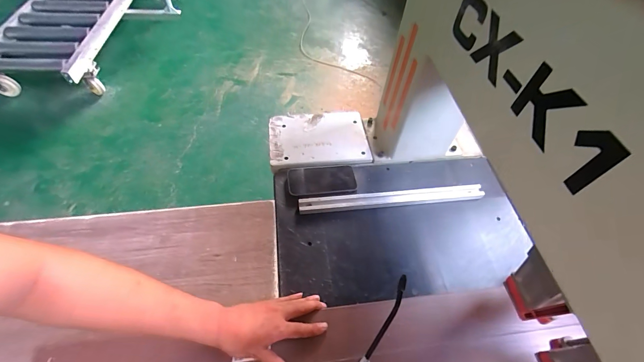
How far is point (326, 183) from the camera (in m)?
0.69
